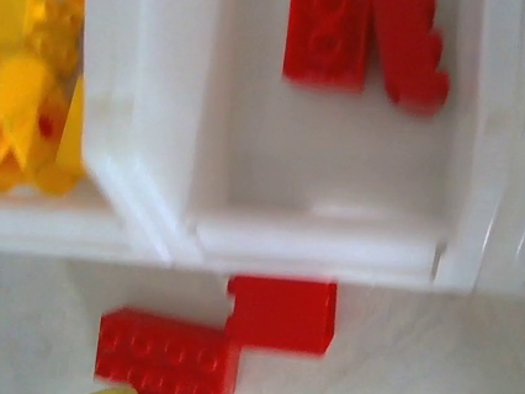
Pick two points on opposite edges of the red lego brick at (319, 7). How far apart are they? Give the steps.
Physical size ≈ 3.2 cm
Endpoints: (291, 4), (371, 13)
Size in the image = sqrt((371 - 291)^2 + (13 - 4)^2) = 81 px
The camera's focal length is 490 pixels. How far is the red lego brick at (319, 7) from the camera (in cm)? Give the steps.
Depth = focal length * physical size / size in the image = 490 * 3.2 / 81 = 19.4 cm
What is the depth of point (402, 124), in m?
0.212
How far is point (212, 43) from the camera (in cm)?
20.1
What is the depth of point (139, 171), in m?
0.155
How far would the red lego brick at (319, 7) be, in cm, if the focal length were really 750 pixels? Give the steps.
Depth = focal length * physical size / size in the image = 750 * 3.2 / 81 = 29.6 cm
